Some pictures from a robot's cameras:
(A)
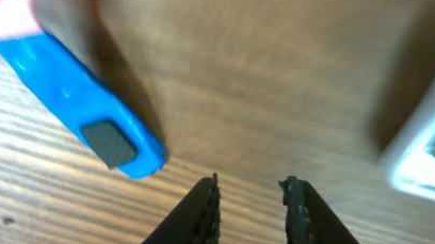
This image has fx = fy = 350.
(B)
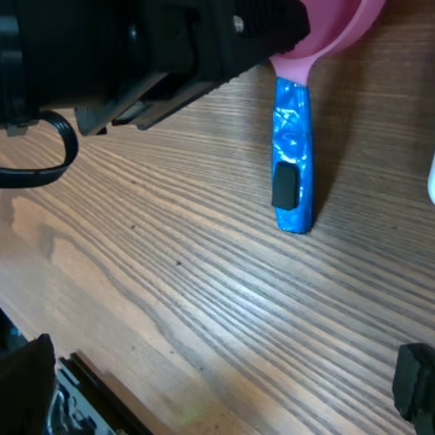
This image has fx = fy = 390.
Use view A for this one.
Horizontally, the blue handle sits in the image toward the left.
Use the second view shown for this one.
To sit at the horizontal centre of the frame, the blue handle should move left.
